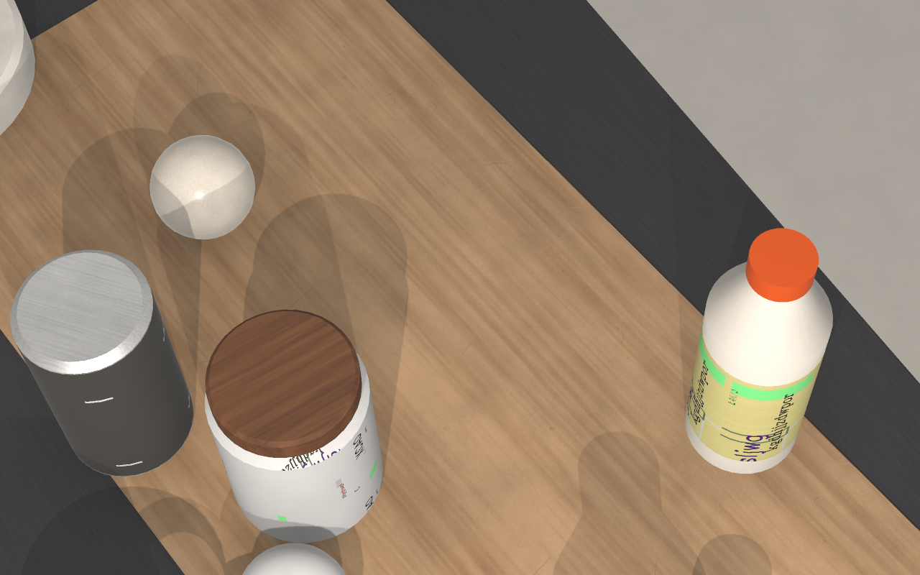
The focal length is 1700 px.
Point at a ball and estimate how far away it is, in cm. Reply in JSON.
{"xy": [202, 187], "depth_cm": 90.1}
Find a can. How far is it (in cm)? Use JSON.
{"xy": [103, 361], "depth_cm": 77.2}
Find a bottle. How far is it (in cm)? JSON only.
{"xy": [759, 355], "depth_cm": 76.3}
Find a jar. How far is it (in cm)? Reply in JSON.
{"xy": [295, 425], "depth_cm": 76.0}
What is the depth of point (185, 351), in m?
0.91
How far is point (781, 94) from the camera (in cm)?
208.7
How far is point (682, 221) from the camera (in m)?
0.94
